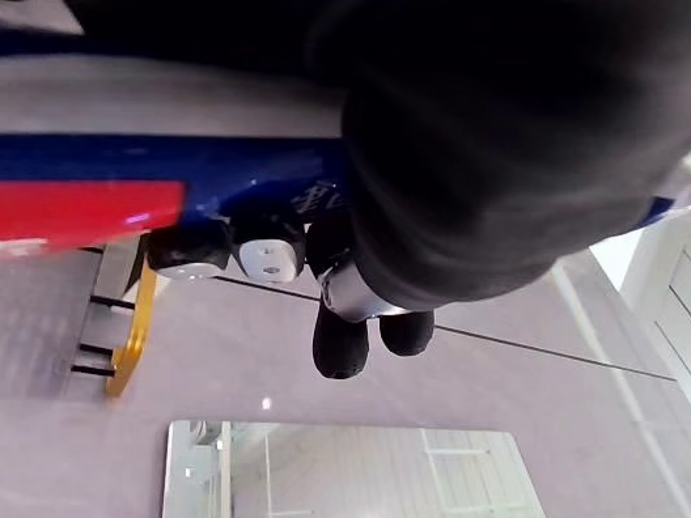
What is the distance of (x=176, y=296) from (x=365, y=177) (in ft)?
1.447

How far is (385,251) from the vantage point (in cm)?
8.4

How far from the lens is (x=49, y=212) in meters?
0.069

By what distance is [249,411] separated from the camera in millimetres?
432

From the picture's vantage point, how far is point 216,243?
9.9 cm

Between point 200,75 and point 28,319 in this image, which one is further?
point 28,319

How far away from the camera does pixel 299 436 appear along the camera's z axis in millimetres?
447

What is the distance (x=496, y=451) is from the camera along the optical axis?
2.095 feet

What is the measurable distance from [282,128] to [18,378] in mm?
391

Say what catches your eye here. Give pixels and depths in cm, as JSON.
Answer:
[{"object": "tube", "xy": [100, 185], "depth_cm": 7.1}]

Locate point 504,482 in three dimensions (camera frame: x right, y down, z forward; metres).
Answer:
(0.248, 0.350, 0.610)

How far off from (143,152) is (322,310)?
89 mm

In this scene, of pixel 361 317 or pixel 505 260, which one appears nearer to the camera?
pixel 505 260

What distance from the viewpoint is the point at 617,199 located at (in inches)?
2.60

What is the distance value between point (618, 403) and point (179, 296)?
3.365 feet

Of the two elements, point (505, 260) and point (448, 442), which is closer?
point (505, 260)

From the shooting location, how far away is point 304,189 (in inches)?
3.56

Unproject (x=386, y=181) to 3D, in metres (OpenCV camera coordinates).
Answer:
(0.007, -0.014, 0.074)
